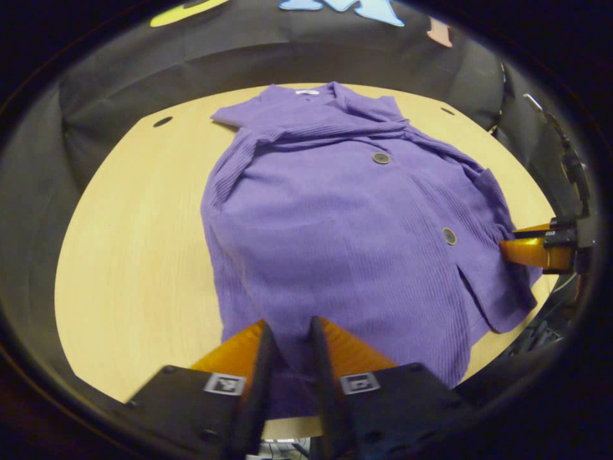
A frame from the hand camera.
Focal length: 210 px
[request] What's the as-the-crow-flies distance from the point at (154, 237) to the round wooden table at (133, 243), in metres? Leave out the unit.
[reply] 0.039
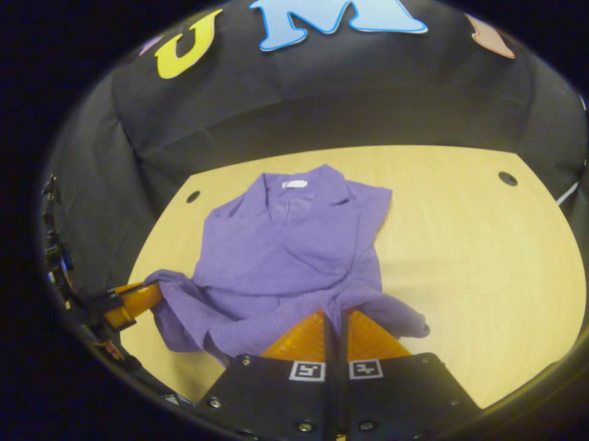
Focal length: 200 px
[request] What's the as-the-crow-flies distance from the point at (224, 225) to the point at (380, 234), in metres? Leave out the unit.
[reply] 0.315
